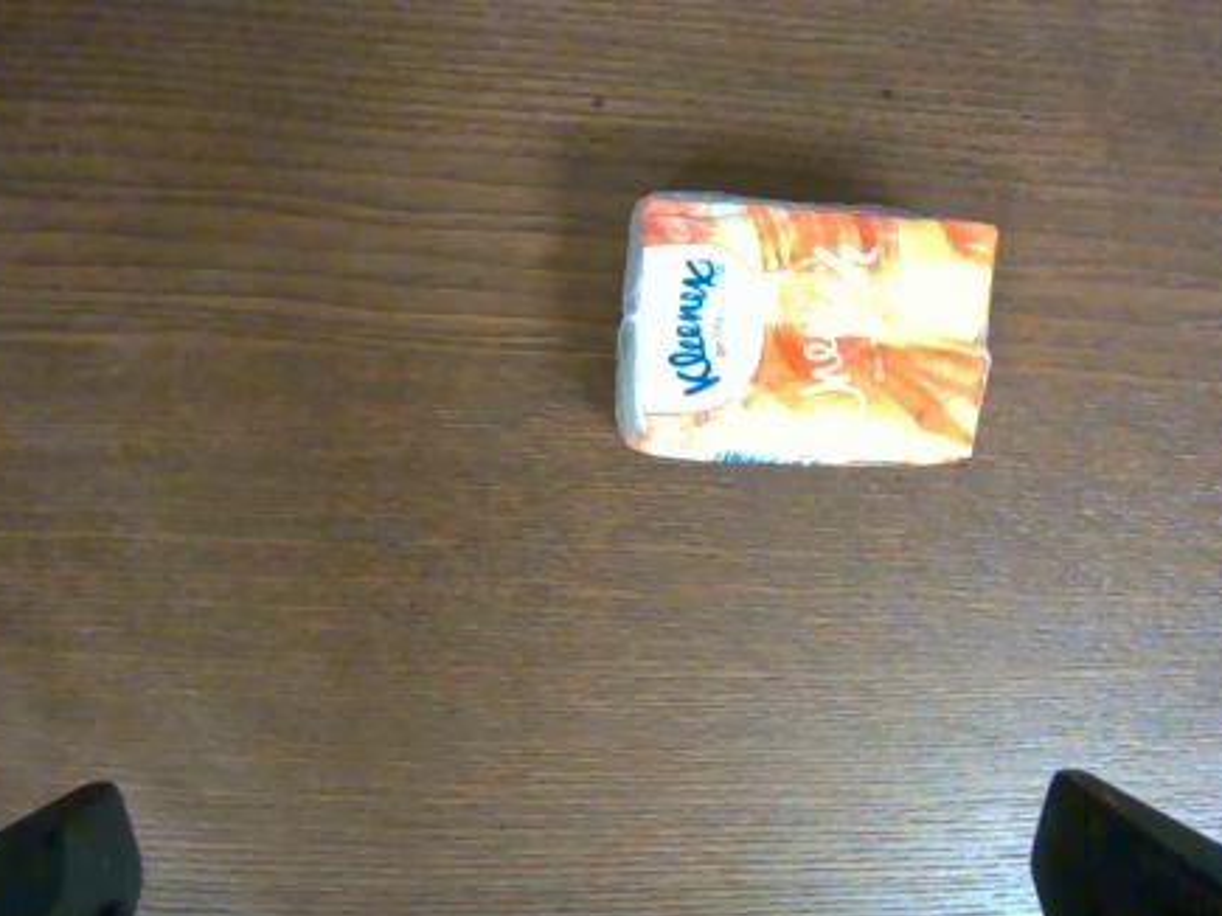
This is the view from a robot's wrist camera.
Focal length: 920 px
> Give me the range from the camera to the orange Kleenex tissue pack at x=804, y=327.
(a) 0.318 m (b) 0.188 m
(b) 0.188 m
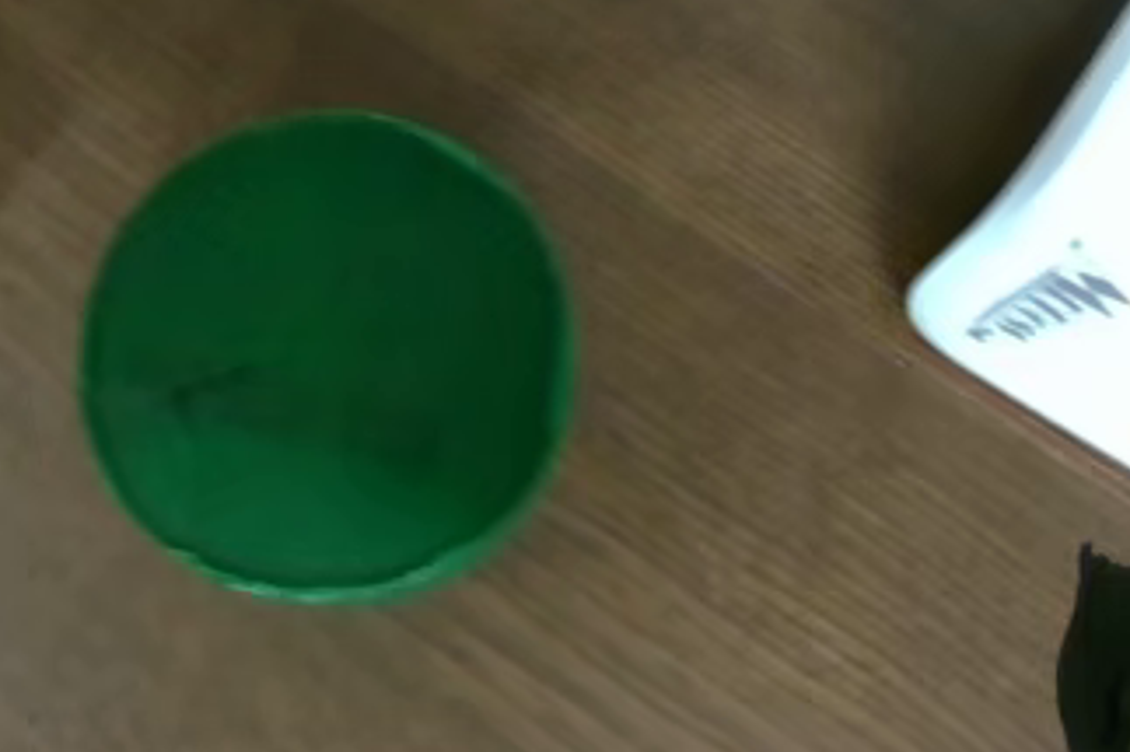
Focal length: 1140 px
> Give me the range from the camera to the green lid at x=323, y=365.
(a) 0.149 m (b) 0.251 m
(a) 0.149 m
